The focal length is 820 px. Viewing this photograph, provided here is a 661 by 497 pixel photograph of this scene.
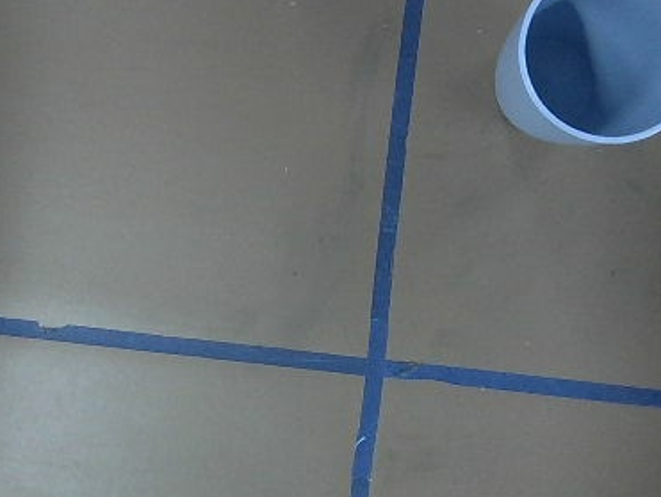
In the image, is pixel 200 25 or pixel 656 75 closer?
pixel 656 75

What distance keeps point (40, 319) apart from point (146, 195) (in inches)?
3.66

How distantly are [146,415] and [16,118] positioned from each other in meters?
0.18

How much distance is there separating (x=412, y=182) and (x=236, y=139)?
0.10m

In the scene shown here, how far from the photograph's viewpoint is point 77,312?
0.46m

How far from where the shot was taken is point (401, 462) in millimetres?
463

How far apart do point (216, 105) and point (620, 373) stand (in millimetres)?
267

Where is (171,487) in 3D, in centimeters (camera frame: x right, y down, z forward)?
(-8.9, 13.5, 46.3)

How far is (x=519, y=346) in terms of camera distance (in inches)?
18.13

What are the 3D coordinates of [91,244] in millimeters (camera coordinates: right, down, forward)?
(-134, -2, 455)

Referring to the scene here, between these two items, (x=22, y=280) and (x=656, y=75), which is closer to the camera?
(x=656, y=75)

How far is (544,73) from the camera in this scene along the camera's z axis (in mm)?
451

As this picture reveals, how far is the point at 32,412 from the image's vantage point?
1.508 ft

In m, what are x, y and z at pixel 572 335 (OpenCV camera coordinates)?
(0.133, 0.048, 0.460)

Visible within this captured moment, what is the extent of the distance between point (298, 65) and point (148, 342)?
17.6 centimetres

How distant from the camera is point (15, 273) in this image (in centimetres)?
45.5

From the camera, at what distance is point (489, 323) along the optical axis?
460 mm

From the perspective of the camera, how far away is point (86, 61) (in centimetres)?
44.9

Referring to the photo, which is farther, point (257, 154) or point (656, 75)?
point (257, 154)

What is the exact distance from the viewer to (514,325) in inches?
18.11

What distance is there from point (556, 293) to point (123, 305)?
0.24m
